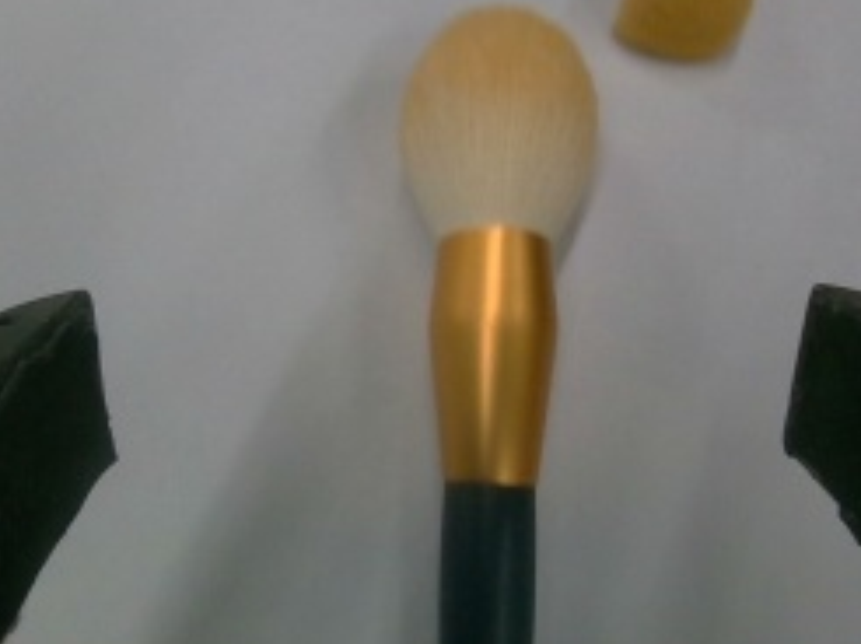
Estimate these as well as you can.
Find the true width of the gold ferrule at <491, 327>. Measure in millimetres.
22 mm wide.
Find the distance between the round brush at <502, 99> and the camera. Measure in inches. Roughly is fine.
That's 6 in.
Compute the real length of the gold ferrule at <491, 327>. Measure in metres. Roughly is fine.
About 0.04 m.
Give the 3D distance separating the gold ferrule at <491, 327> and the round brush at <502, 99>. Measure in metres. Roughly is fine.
0.04 m
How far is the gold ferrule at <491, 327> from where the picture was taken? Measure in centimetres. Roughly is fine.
It's 14 cm away.
